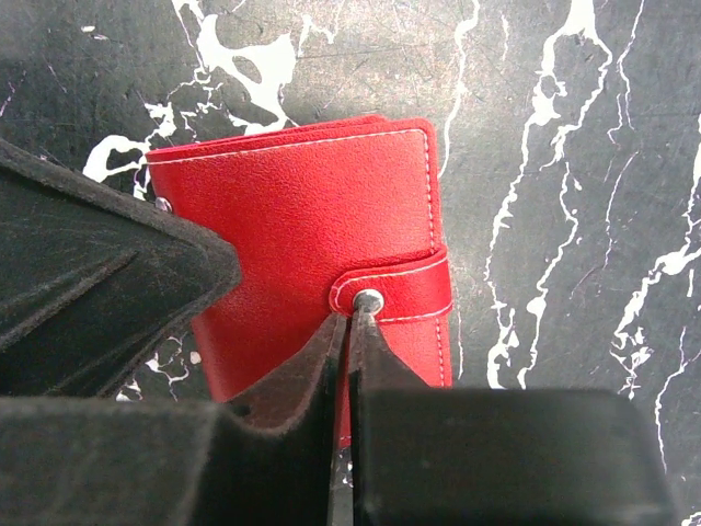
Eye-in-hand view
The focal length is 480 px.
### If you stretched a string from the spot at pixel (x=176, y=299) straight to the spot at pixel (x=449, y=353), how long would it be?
10.0 centimetres

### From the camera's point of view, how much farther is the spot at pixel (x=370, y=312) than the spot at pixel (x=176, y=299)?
2.4 centimetres

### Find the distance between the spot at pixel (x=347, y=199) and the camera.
13.9 centimetres

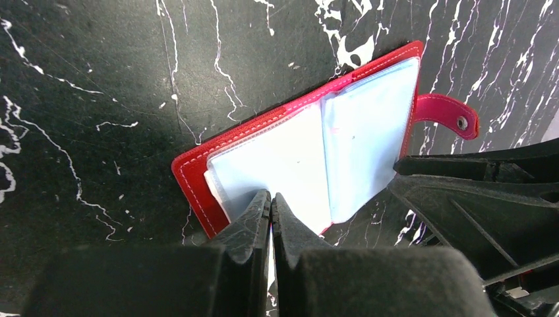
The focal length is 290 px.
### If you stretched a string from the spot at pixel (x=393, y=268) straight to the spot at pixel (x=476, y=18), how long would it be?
24.1 centimetres

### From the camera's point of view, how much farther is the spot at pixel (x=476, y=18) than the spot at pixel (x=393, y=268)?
16.8 centimetres

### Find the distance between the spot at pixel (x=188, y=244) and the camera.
14.2 centimetres

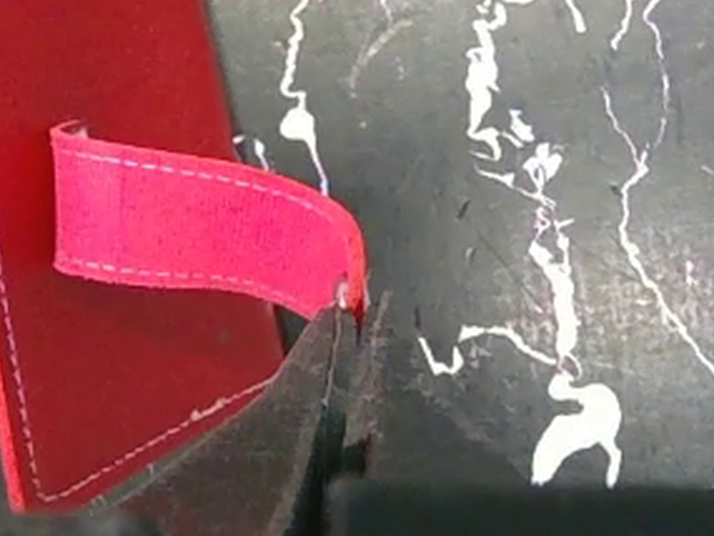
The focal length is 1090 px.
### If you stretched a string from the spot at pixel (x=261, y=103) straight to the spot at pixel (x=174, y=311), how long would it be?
5.5 centimetres

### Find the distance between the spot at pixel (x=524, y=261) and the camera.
23.8 centimetres

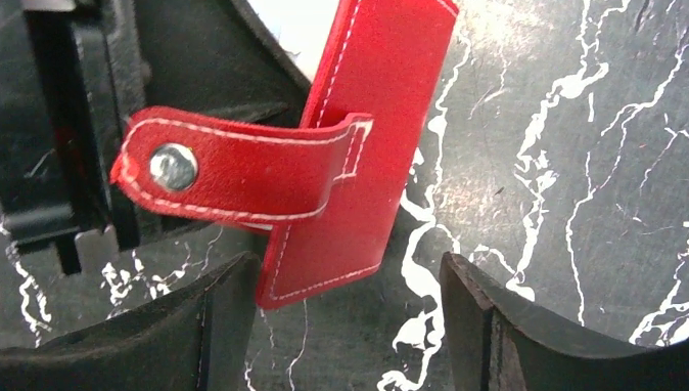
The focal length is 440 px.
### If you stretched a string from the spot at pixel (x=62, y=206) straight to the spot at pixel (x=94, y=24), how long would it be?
3.3 centimetres

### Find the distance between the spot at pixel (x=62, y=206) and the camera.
8.3 centimetres

